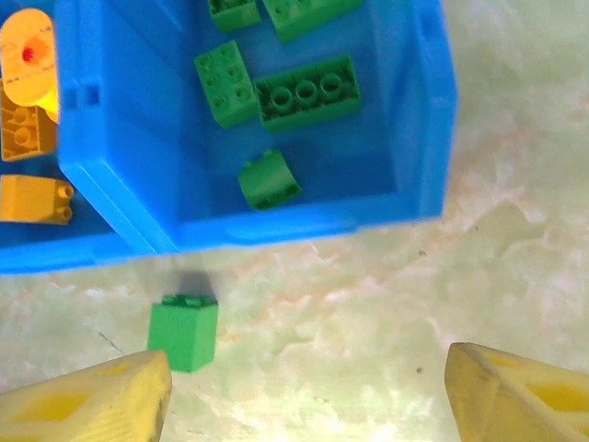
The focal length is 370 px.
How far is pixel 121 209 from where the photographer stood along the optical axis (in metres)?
0.178

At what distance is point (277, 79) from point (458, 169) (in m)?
0.130

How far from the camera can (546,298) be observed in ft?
0.716

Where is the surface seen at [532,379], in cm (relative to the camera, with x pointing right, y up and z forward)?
(4.6, -3.0, 7.0)

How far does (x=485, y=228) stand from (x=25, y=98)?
11.46 inches

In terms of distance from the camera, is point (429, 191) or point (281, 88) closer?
point (429, 191)

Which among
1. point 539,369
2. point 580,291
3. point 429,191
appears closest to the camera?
point 539,369

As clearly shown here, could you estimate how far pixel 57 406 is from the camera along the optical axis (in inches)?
2.85

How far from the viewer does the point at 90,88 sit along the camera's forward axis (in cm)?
16.0

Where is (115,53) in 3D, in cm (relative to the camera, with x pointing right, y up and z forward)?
(-8.3, 7.8, 17.2)

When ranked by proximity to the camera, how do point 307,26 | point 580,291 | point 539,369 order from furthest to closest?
point 307,26
point 580,291
point 539,369

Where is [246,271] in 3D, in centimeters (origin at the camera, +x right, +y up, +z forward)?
(-3.2, -3.5, 25.4)

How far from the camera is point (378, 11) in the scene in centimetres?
23.7

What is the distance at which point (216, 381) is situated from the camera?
249 millimetres

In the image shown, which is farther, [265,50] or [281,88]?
[265,50]

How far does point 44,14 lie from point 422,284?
28.6 centimetres

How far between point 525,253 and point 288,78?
18.4cm

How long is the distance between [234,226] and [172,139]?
0.213 feet

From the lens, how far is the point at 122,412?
72 mm

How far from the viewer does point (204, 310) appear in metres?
0.231

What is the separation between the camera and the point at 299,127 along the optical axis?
25.1 cm

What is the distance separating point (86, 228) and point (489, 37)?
1.031 ft

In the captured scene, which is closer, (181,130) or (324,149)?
(181,130)
